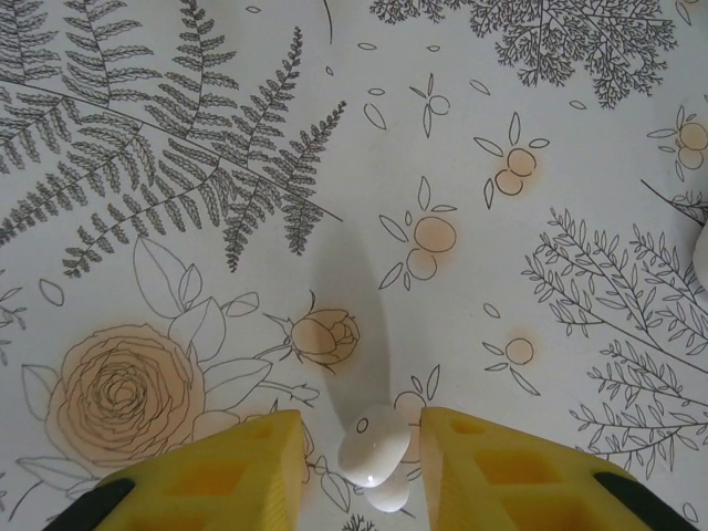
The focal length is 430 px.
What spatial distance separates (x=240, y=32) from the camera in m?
0.13

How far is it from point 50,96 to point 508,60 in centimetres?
14.2

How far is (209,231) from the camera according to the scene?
126 mm

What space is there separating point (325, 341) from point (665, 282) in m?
0.11

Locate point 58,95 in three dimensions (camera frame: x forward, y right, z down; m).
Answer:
(0.127, -0.089, -0.050)

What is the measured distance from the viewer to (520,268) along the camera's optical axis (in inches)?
5.20

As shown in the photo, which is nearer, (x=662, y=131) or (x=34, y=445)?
(x=34, y=445)

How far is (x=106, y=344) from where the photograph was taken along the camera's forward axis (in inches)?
4.71

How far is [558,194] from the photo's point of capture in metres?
0.14

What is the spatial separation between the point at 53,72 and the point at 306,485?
0.14 m

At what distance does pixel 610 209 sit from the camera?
0.14 meters

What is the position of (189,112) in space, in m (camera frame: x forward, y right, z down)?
(0.130, -0.051, -0.046)

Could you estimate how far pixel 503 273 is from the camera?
0.13m

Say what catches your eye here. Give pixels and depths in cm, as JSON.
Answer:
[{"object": "floral table", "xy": [165, 166], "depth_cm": 12.7}, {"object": "white earbud", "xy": [374, 439], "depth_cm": 11.2}]

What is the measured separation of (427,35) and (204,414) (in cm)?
13.4

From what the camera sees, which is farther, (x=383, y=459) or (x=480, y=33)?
(x=480, y=33)

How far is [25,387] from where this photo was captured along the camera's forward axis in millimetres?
117
